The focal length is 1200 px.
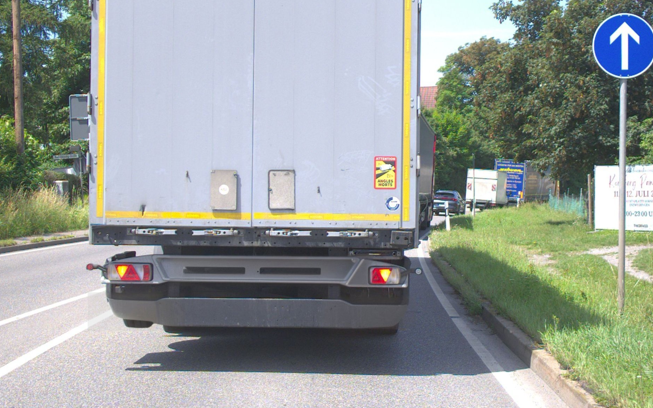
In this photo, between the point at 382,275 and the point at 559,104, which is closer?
the point at 382,275

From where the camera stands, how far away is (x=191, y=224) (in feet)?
30.3

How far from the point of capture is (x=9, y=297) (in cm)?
1545

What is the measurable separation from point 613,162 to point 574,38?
3.94 m

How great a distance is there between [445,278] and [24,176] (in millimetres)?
17312

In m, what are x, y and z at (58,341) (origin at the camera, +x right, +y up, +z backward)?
(-2.53, -1.29, -11.32)

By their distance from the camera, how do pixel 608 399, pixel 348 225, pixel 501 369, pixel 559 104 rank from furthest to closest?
pixel 559 104 → pixel 501 369 → pixel 348 225 → pixel 608 399

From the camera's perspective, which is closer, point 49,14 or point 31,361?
point 31,361

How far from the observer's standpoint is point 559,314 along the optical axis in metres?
11.7

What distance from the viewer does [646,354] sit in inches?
348

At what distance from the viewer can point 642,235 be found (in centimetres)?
3067

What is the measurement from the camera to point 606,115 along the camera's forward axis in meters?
35.9

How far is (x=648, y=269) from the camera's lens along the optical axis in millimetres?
22908

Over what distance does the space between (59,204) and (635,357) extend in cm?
2504

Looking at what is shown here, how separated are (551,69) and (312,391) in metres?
31.0

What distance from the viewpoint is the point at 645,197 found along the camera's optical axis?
32.4 meters

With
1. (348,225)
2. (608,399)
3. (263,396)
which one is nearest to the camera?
(608,399)

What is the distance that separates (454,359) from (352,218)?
2.10m

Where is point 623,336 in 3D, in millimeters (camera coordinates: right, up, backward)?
(2372, -1052, -9619)

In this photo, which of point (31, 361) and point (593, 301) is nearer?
point (31, 361)

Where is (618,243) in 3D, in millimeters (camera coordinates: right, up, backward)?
(7239, -963, -29785)

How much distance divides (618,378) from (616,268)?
14.7 meters

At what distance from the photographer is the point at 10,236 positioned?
27767 millimetres
